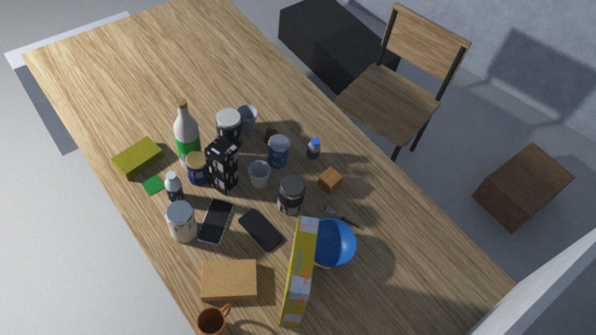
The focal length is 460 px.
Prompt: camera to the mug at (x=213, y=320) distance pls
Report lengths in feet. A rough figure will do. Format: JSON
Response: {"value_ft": 4}

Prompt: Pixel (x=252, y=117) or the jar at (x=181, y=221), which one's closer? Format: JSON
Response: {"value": "jar at (x=181, y=221)"}

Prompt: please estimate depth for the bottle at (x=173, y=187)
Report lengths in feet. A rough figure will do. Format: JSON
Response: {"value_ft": 5}

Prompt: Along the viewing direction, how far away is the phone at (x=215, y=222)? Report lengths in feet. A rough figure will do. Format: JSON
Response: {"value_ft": 5}

